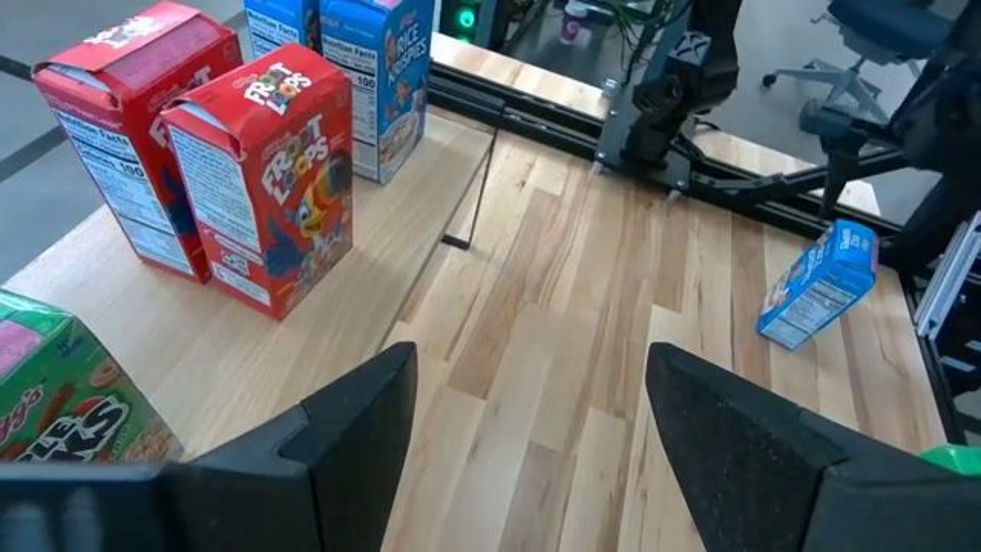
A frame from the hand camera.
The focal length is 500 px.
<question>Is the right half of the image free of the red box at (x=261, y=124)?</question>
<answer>yes</answer>
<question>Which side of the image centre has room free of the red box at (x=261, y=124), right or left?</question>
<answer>right</answer>
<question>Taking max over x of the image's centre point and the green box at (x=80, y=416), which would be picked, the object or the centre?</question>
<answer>the centre</answer>
